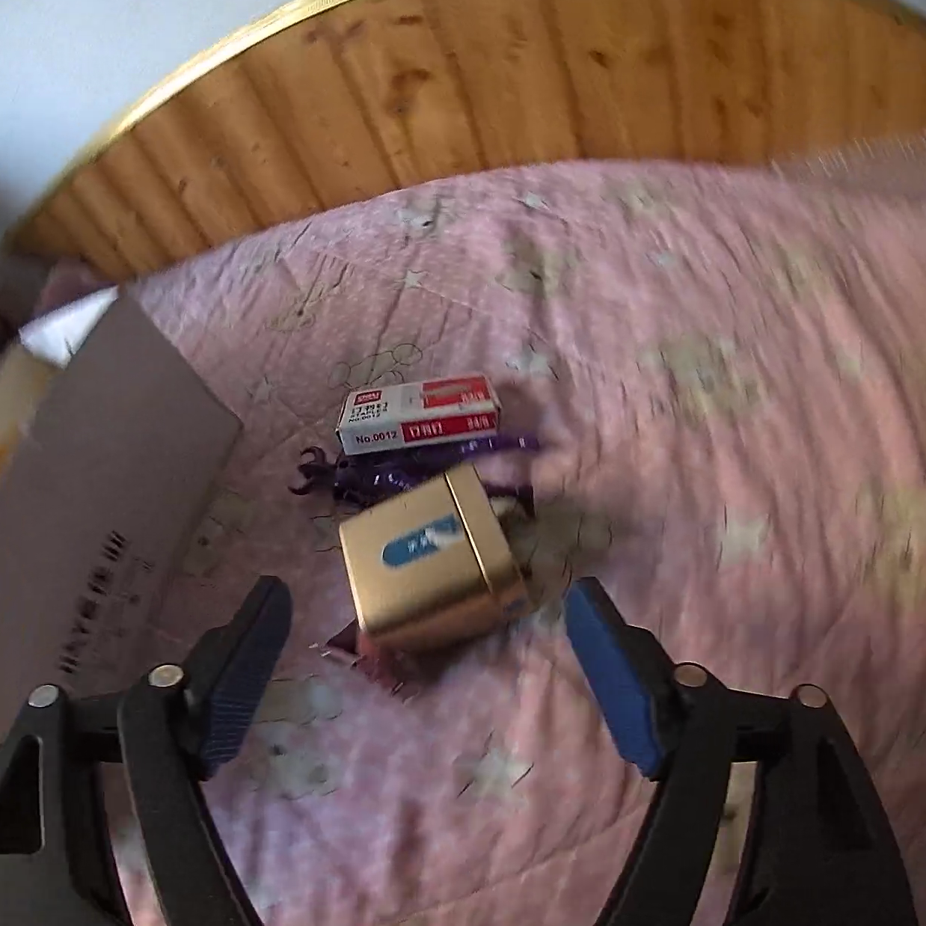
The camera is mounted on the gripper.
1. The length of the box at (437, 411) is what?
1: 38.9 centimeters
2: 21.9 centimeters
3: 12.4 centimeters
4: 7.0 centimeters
4
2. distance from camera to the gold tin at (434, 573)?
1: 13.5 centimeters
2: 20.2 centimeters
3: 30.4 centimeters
1
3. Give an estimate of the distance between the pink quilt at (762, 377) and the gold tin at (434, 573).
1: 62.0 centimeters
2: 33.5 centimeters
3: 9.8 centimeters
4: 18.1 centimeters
4
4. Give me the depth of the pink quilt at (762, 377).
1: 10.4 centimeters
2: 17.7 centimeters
2
